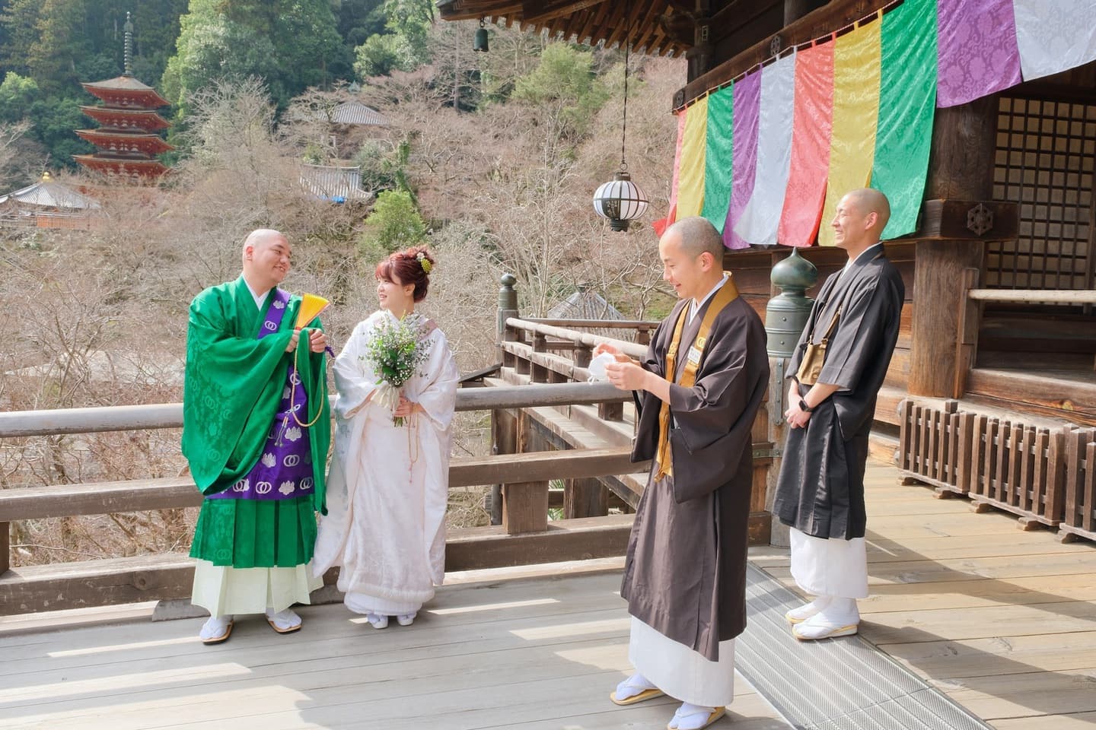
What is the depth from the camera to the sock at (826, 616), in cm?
359.5
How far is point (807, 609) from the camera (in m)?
3.68
